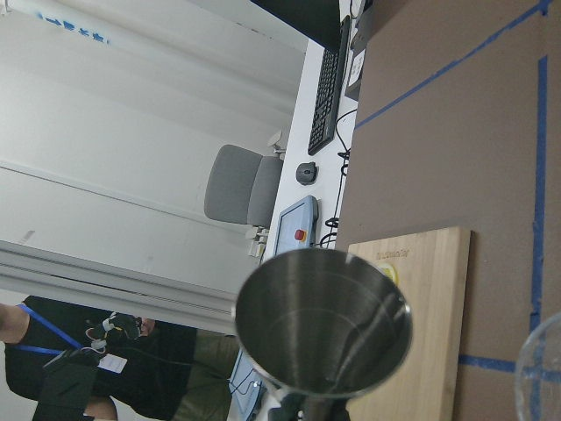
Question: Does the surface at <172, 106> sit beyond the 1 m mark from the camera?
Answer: Yes

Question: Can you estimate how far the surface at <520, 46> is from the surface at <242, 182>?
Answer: It comes to 1.9 m.

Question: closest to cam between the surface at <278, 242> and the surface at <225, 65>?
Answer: Going with the surface at <278, 242>.

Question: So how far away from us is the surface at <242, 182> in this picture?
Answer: About 2.3 m.

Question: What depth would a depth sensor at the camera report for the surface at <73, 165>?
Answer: 2.4 m from the camera.

